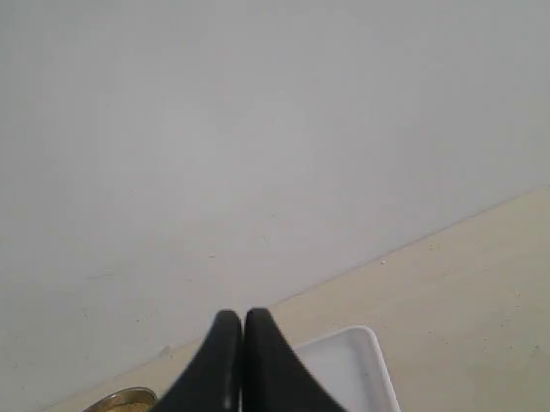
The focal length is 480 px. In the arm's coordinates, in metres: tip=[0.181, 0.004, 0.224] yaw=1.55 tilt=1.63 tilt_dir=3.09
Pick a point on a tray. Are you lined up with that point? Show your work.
Tray: pixel (350, 378)
Where the gripper would land if lowered straight down: below the image
Offset right in the image ≈ -0.005 m
Offset up in the image ≈ 0.311 m
Image right, in the arm's axes = (cos(yaw), sin(yaw)) = (cos(1.55), sin(1.55)) = (0.021, 1.000)
Image up, in the arm's axes = (-sin(yaw), cos(yaw)) = (-1.000, 0.021)
Move = offset right · image right + offset up · image up = -0.005 · (0.021, 1.000) + 0.311 · (-1.000, 0.021) = (-0.311, 0.002) m
Goal = tip + move = (0.181, 0.004) + (-0.311, 0.002) = (-0.130, 0.006) m
Distance to move = √((-0.311)² + 0.002²) = 0.311 m
Lined up (within 0.02 m)? 0.311 ≥ 0.02, so no
